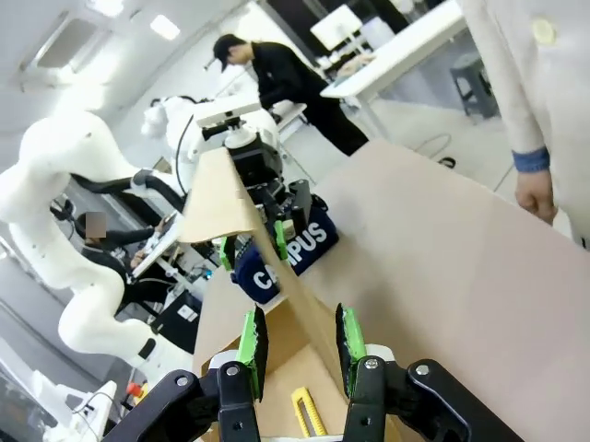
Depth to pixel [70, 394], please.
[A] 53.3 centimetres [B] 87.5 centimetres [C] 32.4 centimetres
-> [B] 87.5 centimetres
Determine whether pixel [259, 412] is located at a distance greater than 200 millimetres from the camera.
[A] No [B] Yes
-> [B] Yes
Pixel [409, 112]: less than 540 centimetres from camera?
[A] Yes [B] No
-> [A] Yes
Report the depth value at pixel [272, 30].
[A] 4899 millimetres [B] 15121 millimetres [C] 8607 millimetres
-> [A] 4899 millimetres
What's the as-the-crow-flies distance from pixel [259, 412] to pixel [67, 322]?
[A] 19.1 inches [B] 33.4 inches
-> [A] 19.1 inches
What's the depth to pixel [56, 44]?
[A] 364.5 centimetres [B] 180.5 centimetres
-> [B] 180.5 centimetres
